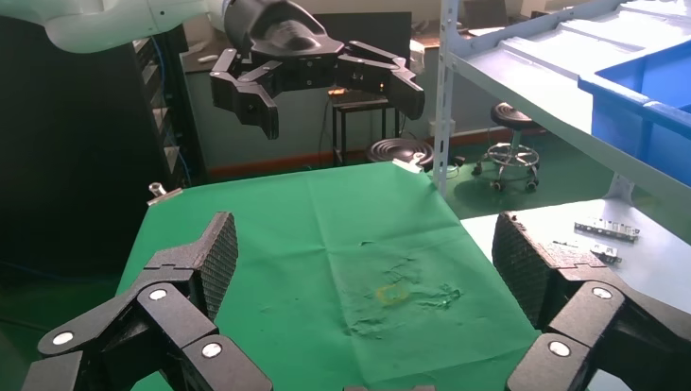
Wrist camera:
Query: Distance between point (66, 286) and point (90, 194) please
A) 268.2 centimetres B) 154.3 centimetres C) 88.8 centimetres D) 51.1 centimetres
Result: D
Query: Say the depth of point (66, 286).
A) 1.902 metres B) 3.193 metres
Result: A
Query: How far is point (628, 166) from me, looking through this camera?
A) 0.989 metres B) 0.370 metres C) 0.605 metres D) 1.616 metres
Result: B
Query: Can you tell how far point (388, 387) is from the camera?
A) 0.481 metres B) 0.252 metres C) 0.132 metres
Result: A
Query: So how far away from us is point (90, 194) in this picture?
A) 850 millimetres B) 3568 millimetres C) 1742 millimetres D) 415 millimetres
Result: C
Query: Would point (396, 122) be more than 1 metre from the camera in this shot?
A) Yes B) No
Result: A
